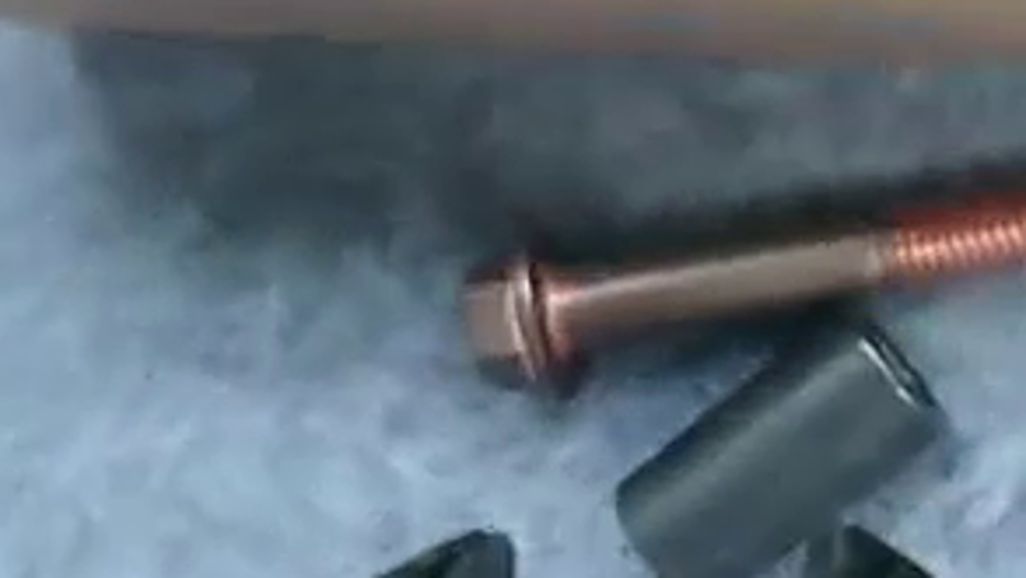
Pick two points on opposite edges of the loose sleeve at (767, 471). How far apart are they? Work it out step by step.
Physical size: about 3.5 cm
Endpoints: (652, 571), (901, 356)
Size in pixels = sqrt((901 - 652)^2 + (571 - 356)^2) = 329 px
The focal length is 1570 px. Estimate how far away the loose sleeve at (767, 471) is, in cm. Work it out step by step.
Depth = focal length * physical size / size in pixels = 1570 * 3.5 / 329 = 16.7 cm
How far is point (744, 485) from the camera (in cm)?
16.8
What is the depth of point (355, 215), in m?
0.20
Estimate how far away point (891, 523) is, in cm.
17.9
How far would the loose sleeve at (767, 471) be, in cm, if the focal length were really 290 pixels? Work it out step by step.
Depth = focal length * physical size / size in pixels = 290 * 3.5 / 329 = 3.1 cm
